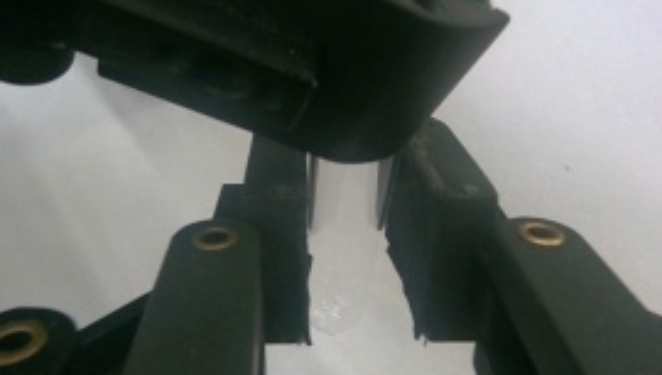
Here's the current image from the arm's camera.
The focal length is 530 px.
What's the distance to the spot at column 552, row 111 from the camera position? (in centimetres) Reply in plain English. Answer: 21.5 cm, roughly.
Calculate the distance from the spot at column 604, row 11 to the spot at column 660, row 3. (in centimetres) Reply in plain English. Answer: Roughly 2.7 cm.
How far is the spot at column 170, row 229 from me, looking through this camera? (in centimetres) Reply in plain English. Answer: Roughly 18.8 cm from the viewpoint.
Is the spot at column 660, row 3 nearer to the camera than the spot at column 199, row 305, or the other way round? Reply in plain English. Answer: The spot at column 199, row 305 is closer to the camera.
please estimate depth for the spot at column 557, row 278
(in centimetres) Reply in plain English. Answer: Approximately 6.7 cm.
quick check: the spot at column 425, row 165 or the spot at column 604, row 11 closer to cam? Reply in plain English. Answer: That would be the spot at column 425, row 165.
